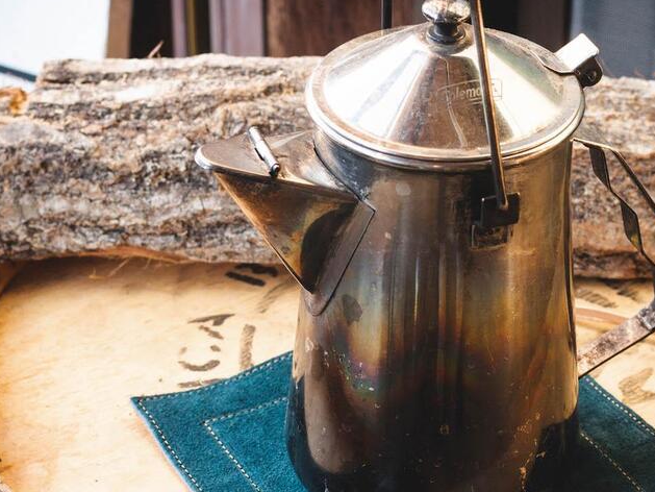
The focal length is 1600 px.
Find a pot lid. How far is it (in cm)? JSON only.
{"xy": [441, 93], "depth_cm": 78.2}
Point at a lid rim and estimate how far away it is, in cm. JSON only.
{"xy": [430, 150], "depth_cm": 76.8}
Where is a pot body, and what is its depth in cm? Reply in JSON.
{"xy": [439, 348], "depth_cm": 81.8}
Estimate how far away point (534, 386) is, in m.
0.85
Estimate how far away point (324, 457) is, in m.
0.88
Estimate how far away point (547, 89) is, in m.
0.81
